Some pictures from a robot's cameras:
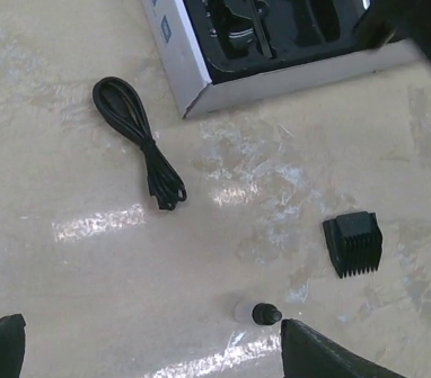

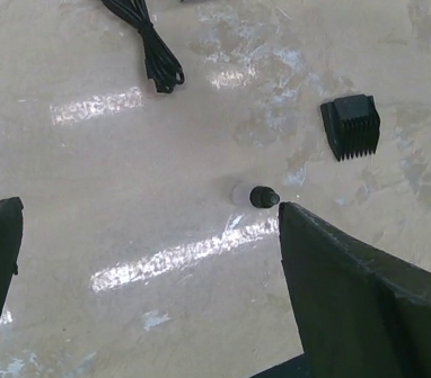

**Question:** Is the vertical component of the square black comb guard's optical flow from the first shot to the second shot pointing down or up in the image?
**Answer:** up

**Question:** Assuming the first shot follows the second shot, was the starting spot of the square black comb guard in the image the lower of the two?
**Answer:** no

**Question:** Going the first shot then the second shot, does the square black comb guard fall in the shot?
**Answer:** no

